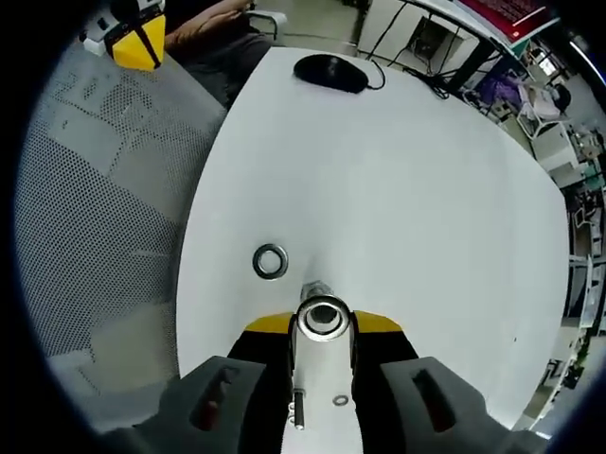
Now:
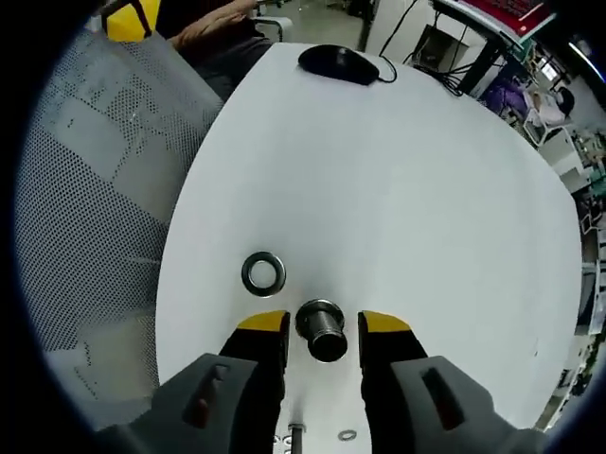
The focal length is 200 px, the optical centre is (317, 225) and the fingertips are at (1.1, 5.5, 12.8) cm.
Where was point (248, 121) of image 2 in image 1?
[251, 130]
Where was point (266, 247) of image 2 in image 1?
[271, 239]
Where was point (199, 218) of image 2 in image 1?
[213, 216]
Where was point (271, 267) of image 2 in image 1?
[276, 256]
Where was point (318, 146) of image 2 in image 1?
[312, 153]
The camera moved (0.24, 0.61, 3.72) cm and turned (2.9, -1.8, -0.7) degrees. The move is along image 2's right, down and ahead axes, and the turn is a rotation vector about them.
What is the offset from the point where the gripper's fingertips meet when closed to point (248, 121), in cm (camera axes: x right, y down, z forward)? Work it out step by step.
Same point in image 1: (251, 130)
Lens distortion: too large to triangulate
Depth by eye ≈ 19.1 cm
Right of the camera ≈ -7.6 cm
Down from the camera ≈ -11.5 cm
From the fingertips = (right, down, depth) - fingertips = (-7.6, -11.5, 19.1) - (1.1, 5.5, 12.8) = (-8.7, -17.0, 6.3) cm
If I closed now, would that point be between the fingertips? no
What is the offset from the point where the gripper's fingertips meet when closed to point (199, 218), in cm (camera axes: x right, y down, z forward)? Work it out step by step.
Same point in image 1: (213, 216)
Lens distortion: too large to triangulate
Depth by eye ≈ 16.2 cm
Right of the camera ≈ -10.9 cm
Down from the camera ≈ -0.6 cm
From the fingertips = (right, down, depth) - fingertips = (-10.9, -0.6, 16.2) - (1.1, 5.5, 12.8) = (-12.0, -6.1, 3.4) cm
If I closed now, would that point be between the fingertips? no
